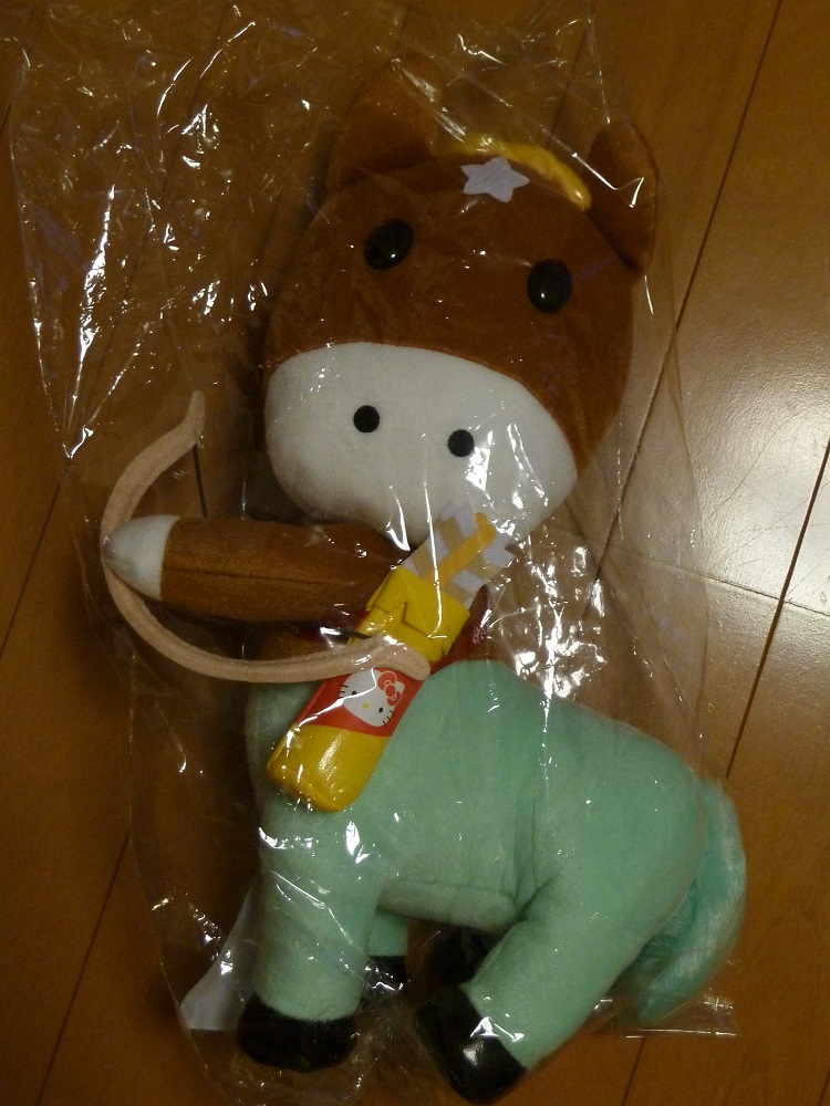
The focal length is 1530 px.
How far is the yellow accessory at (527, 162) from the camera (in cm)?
59.7
